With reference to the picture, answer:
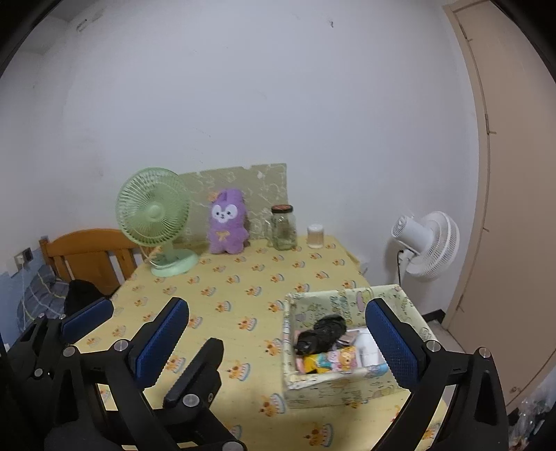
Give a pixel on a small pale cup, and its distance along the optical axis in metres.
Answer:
[315,236], 0.694 metres

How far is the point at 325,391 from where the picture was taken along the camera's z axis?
0.191 m

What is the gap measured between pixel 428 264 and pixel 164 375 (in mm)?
817

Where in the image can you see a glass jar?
(283, 227)

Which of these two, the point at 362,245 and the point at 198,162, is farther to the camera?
the point at 362,245

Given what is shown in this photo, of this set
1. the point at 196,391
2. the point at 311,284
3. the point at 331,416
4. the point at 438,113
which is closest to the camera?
the point at 196,391

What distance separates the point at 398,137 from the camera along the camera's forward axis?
689mm

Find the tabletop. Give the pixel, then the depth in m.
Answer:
[222, 288], 0.520 m

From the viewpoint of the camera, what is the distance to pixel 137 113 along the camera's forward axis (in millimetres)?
597

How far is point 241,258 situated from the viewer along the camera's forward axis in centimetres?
67.5

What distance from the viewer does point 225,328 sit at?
1.263 feet

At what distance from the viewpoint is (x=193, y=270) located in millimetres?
612

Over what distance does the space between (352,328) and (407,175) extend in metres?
0.722

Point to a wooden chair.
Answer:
(90,253)

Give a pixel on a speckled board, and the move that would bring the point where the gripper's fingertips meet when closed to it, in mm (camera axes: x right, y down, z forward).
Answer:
[264, 184], offset (-43, -230, 616)

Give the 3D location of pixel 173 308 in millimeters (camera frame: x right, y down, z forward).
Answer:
(-51, 34, 93)

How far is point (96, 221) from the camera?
73.0 cm

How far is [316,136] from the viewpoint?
68.9 centimetres

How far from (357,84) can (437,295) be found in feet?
3.987

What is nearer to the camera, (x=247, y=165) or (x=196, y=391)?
(x=196, y=391)

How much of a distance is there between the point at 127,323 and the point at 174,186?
363 mm

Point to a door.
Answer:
[514,208]

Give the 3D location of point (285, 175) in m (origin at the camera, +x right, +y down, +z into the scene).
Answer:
(0.031, -0.226, 0.737)
